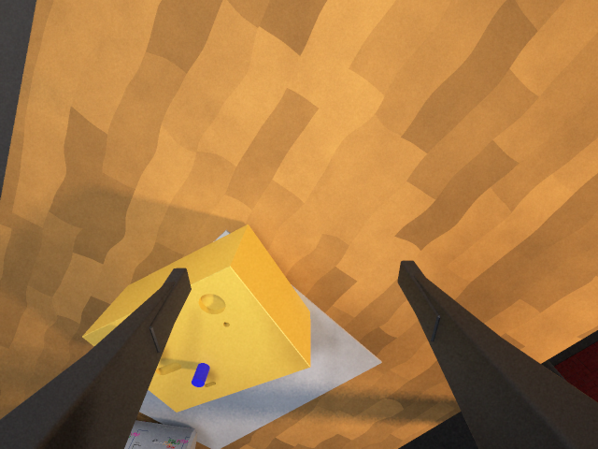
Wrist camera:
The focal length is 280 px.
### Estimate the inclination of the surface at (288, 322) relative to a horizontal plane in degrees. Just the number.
90

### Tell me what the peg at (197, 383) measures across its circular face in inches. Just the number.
0.4

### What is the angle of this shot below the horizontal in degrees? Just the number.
63

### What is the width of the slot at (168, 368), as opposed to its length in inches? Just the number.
0.4

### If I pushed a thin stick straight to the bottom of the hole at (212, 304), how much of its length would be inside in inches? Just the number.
0.2

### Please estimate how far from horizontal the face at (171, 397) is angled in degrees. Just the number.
0

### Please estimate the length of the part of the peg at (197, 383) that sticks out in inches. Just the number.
0.6

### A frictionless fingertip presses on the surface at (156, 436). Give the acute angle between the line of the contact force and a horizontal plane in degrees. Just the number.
17

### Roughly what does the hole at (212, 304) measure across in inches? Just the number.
0.8

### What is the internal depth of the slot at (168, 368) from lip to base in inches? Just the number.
0.2

